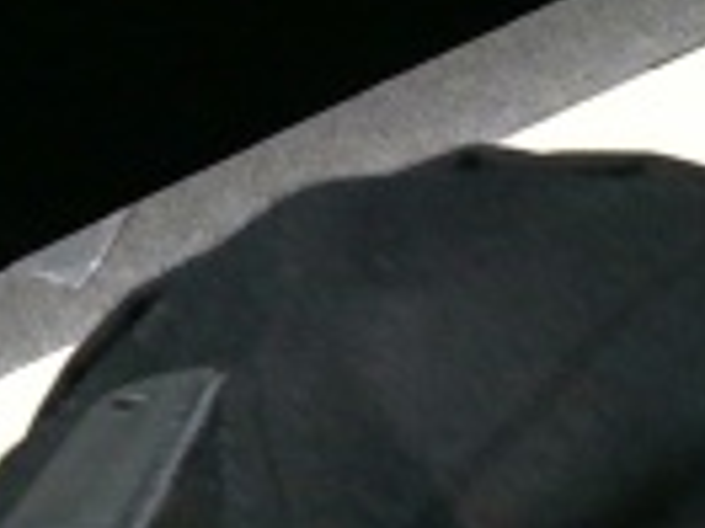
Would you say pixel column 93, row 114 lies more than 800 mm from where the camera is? yep
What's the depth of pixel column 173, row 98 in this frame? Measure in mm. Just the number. 1183
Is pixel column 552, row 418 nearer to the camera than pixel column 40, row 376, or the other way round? pixel column 552, row 418
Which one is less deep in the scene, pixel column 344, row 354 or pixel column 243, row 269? pixel column 344, row 354
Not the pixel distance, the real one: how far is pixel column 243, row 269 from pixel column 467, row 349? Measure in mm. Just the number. 37
